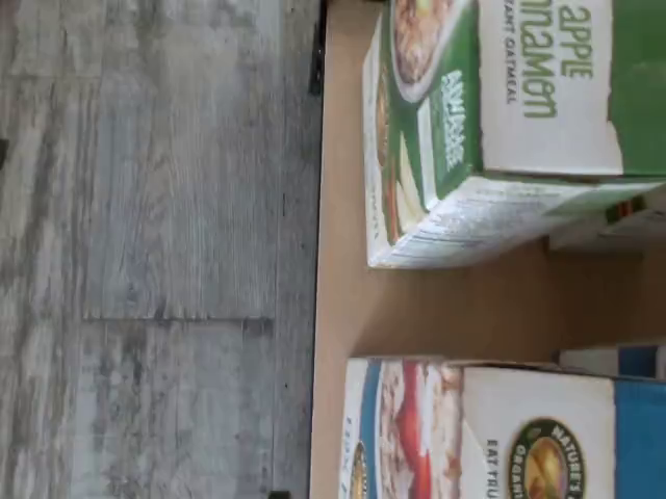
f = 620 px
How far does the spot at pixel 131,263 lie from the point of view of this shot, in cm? 44.5 cm.
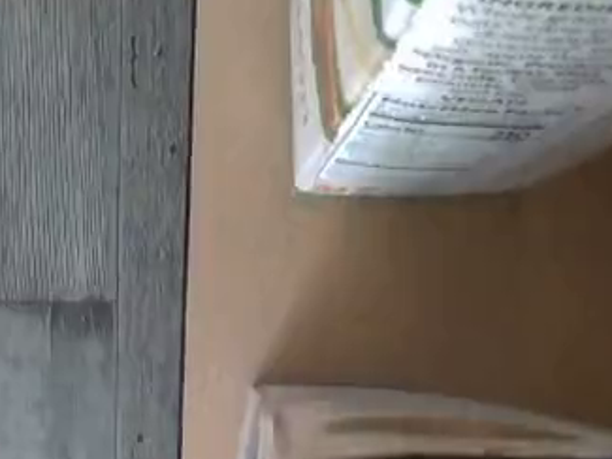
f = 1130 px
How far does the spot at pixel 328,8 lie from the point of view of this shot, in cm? 21.7 cm.
